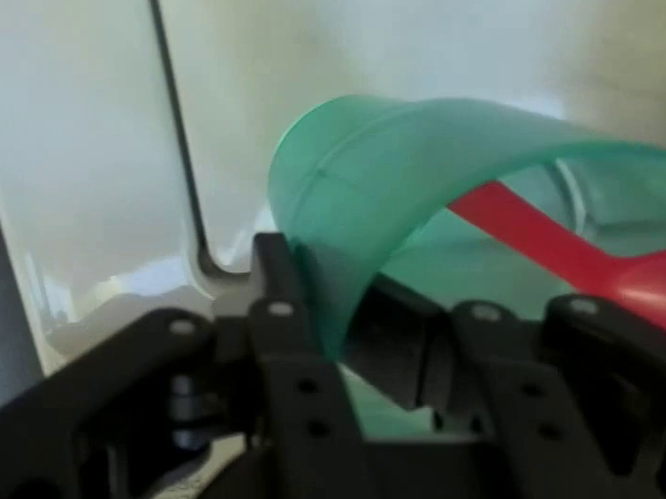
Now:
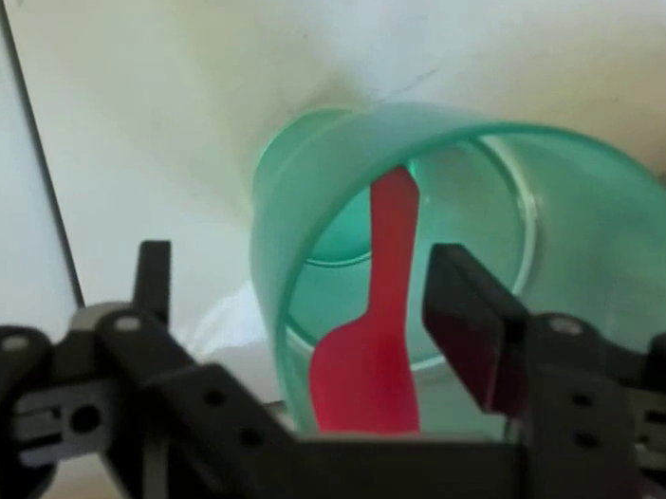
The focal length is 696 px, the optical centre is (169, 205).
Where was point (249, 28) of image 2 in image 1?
out of view
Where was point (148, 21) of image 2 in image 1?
out of view
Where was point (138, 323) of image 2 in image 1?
on the gripper
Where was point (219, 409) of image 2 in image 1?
on the gripper
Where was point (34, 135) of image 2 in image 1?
out of view
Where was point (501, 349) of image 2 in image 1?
on the gripper
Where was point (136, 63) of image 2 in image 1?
out of view
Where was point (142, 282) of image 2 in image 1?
on the gripper
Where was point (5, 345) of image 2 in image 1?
on the gripper
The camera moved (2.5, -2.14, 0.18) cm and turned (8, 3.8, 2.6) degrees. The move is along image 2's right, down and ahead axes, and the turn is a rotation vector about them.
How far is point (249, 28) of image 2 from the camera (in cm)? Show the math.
Match in image 1: out of view, so can't triangulate
Estimated depth ~ 26.5 cm
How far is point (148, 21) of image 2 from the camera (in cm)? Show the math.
Match in image 1: out of view, so can't triangulate
Estimated depth ~ 26.5 cm
